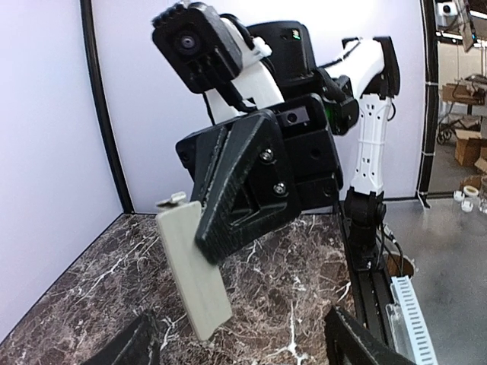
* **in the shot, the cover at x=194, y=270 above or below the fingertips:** above
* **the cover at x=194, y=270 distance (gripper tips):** 2.8 centimetres
